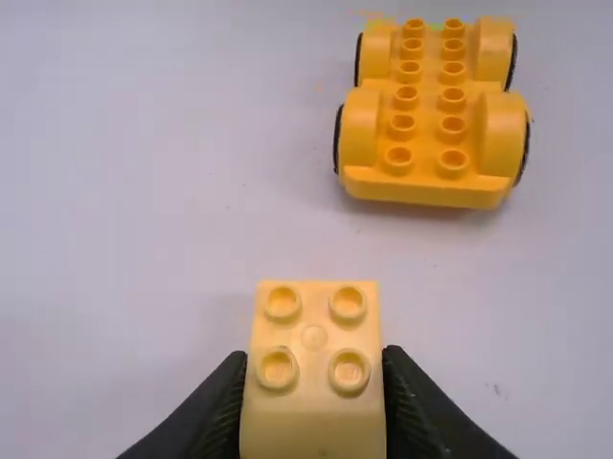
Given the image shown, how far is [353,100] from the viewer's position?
0.395ft

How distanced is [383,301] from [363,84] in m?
0.084

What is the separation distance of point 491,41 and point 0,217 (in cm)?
20.8

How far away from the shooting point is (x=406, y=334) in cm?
11.0

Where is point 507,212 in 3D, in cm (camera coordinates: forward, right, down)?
(13.0, 6.7, -0.7)

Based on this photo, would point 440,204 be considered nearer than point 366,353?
No

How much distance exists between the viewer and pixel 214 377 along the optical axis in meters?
0.076

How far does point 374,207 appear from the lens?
13.7 cm

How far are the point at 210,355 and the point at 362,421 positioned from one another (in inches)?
2.09

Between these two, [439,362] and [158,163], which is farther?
[158,163]

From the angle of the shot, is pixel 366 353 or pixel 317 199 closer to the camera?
pixel 366 353

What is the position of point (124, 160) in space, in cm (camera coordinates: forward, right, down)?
(16.7, -8.6, -3.3)

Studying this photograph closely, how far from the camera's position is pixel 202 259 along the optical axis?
5.21 inches

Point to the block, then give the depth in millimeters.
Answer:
(315, 335), 91 millimeters

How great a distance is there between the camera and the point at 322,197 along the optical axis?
14.3 centimetres

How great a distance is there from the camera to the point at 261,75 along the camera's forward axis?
0.633ft

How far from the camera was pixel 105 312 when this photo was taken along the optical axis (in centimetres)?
12.5

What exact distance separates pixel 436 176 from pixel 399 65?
0.054 meters
